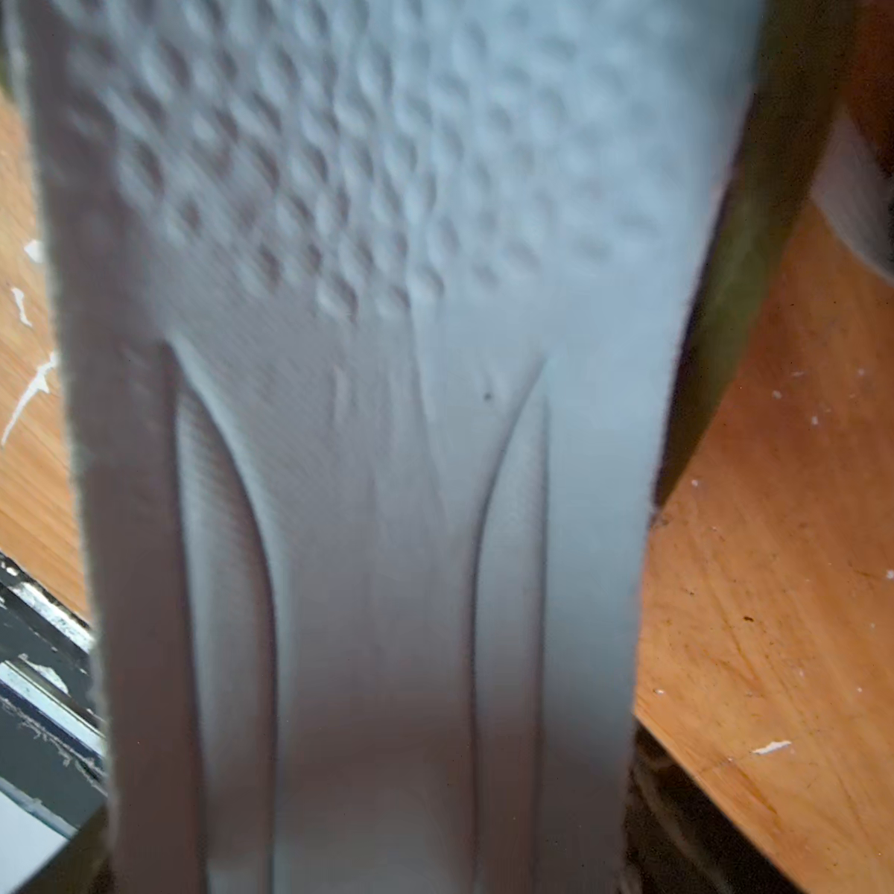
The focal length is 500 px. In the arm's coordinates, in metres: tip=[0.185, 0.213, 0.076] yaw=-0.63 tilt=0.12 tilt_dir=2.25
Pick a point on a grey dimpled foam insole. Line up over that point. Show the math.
Grey dimpled foam insole: at (420, 340)
Going straight down, the gripper lands at: (435, 519)
Gap right in the image ≈ 0.001 m
Gap up in the image ≈ 0.073 m
Image right, in the arm's axes = (cos(yaw), sin(yaw)) = (cos(-0.63), sin(-0.63)) = (0.808, -0.589)
Image up, in the arm's axes = (-sin(yaw), cos(yaw)) = (0.589, 0.808)
Move = gap right · image right + gap up · image up = 0.001 · (0.808, -0.589) + 0.073 · (0.589, 0.808) = (0.044, 0.058) m
New position = tip + move = (0.185, 0.213) + (0.044, 0.058) = (0.229, 0.271) m
Distance to move = √(0.044² + 0.058²) = 0.073 m
Already lined up (within 0.02 m)? 0.073 ≥ 0.02, so no
